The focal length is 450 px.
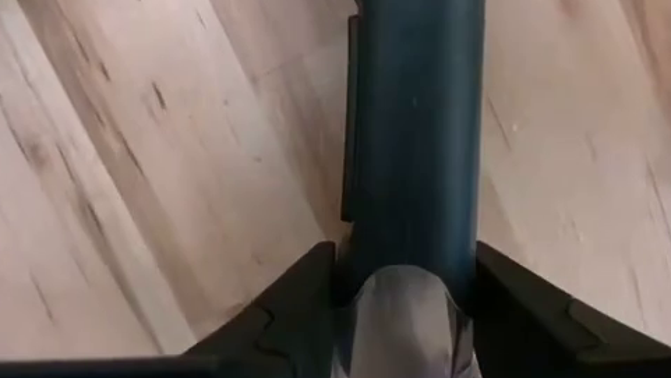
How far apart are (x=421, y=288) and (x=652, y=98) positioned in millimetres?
79

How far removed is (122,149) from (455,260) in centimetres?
9.0

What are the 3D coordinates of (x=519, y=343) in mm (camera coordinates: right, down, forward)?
(30, 25, 72)

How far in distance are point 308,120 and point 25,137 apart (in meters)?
0.077

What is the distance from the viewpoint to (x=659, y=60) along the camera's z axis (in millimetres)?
107

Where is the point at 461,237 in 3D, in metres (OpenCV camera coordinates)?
(0.024, 0.009, 0.084)

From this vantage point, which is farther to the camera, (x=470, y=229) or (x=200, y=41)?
(x=200, y=41)

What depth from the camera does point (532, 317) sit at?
0.068 m

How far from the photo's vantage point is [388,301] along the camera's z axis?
8.7 centimetres

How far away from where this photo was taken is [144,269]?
12.6 cm

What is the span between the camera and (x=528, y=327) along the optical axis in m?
0.069

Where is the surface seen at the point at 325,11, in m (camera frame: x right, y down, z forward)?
(-0.002, -0.043, 0.110)

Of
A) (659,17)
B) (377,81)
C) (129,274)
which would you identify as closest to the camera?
(377,81)

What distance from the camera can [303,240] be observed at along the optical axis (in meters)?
0.122

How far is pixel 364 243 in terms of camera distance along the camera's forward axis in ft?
0.283

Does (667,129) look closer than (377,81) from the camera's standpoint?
No

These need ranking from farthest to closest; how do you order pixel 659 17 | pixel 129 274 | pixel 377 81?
pixel 129 274 > pixel 659 17 > pixel 377 81

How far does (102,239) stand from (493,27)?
11.7 cm

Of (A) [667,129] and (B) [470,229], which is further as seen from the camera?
(A) [667,129]

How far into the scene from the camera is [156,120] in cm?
11.9

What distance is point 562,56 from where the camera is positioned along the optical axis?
0.358 feet

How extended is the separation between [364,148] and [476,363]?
1.98 inches

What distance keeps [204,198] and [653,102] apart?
11.8cm
